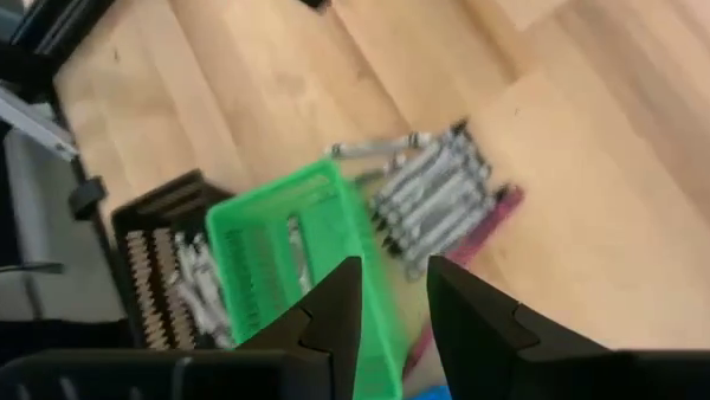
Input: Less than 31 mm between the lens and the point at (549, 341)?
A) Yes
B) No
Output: B)
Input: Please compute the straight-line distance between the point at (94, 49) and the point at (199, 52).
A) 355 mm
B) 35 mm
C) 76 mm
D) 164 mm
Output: D)
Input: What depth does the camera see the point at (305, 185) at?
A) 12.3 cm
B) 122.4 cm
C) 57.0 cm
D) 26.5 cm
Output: D)
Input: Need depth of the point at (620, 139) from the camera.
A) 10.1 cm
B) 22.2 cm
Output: B)
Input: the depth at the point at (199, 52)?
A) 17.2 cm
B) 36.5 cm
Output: B)
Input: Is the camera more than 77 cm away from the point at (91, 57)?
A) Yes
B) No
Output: B)
